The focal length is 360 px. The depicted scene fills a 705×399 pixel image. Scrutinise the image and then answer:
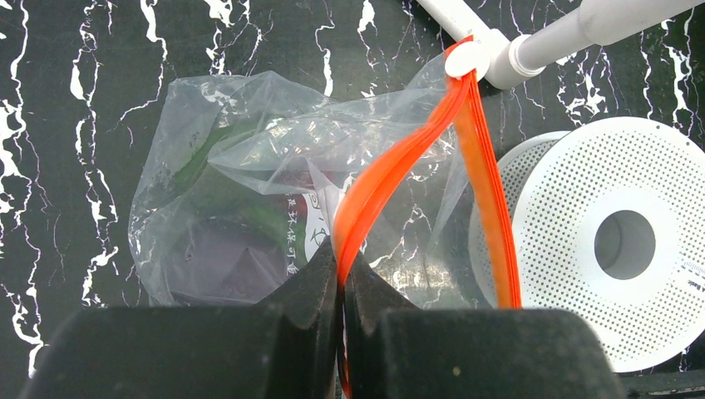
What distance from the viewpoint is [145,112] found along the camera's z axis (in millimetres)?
287

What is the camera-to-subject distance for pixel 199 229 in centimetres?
29.3

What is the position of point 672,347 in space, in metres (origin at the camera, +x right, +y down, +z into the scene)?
(0.261, 0.116, 0.284)

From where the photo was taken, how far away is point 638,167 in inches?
10.82

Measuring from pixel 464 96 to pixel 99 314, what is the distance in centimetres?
13.7

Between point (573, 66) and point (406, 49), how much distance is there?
0.17 m

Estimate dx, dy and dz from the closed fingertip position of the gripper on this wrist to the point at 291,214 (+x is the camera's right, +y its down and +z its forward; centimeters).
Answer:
(-4.2, -0.9, 14.1)

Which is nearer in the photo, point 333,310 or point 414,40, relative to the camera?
point 333,310

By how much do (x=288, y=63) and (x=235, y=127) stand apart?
0.231ft

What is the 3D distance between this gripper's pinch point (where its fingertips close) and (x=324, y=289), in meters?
0.06

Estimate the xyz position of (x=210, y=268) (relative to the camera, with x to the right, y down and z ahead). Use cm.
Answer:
(-11.1, 5.3, 29.4)

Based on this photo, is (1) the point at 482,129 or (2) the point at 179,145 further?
(2) the point at 179,145

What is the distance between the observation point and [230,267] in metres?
0.30

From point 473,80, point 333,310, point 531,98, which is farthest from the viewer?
point 531,98

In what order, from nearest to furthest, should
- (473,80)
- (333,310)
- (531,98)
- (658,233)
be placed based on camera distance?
(333,310)
(473,80)
(658,233)
(531,98)

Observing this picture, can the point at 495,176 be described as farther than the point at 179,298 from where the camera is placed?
No

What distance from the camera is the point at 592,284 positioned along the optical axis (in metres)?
0.27

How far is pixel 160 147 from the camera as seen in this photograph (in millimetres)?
288

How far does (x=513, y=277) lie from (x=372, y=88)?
0.21m

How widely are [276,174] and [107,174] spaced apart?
13.6 cm

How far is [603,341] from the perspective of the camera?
274 millimetres

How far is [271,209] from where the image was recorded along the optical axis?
291mm

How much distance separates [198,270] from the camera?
0.29m

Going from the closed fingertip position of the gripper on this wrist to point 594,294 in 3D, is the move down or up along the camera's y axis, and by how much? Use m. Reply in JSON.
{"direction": "down", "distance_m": 0.053}

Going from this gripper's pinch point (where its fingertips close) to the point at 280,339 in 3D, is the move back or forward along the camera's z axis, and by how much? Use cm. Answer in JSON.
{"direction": "back", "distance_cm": 11.4}

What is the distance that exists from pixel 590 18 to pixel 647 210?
164 millimetres

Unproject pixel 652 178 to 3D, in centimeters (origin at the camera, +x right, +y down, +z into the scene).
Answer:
(23.9, -1.9, 27.7)
